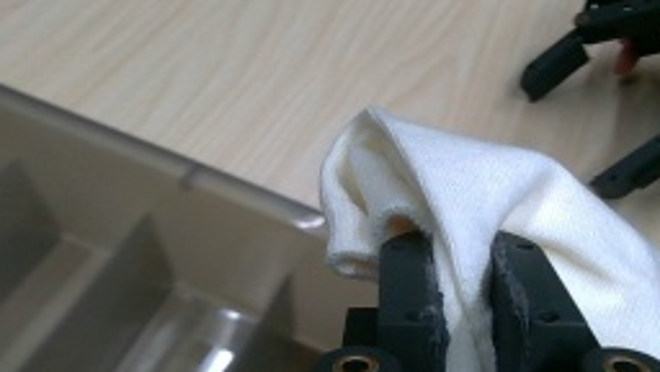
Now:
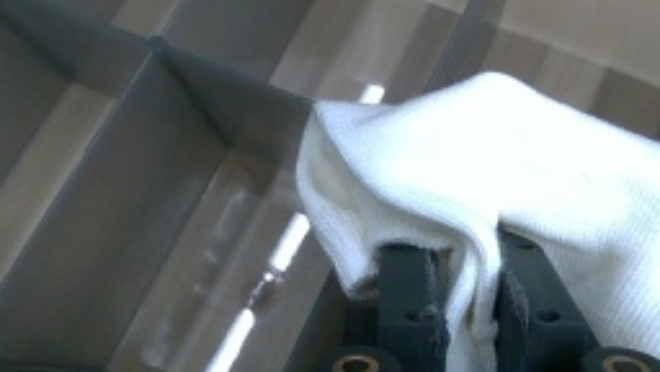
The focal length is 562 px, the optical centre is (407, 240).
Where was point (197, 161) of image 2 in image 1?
out of view
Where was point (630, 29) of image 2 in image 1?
[253, 296]
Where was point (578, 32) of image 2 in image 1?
[228, 294]
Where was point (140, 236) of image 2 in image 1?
out of view
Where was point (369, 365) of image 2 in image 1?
on the gripper
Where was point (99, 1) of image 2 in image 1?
out of view
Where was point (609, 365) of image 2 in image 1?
on the gripper
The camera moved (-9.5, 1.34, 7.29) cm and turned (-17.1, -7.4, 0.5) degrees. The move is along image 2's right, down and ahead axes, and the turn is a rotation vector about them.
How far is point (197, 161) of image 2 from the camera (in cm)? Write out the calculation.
Match in image 1: out of view, so can't triangulate
Estimated depth ≈ 15.6 cm
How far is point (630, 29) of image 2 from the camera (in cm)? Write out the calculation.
Match in image 1: (253, 296)
Lens distortion: small
Corrected for the turn = (253, 296) rotated by (17.1, 7.4, -0.5) degrees = (327, 128)
Parallax in x = 327 − 630 = -303 px
Pixels from centre = 327 − 407 = -80 px
Depth = (focal length × move right − pixels from centre × move ahead) / parallax = (562 × (-9.5) − (-80) × 7.29) / (-303) = (-5339 − (-583.2)) / (-303) = -4755.8 / (-303) = 15.7 cm
